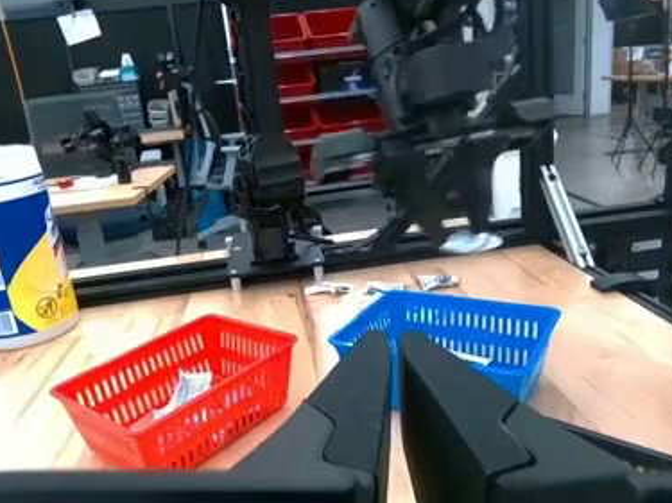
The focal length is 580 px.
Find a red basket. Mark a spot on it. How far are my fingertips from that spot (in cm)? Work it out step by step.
Where the fingertips would meet: pixel (397, 361), depth: about 11.0 cm
Red basket: pixel (110, 396), depth: about 43.8 cm
Ahead = object depth - fingertip depth = 43.8 - 11.0 = 32.8 cm
Right of the fingertips: about -18.7 cm
Down from the fingertips: about 8.5 cm
Total distance = sqrt(ahead^2 + right^2 + down^2) = sqrt(32.8^2 + (-18.7)^2 + 8.5^2) = 38.7 cm
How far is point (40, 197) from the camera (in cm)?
61.3
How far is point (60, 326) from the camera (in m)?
0.65
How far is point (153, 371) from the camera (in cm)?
46.4
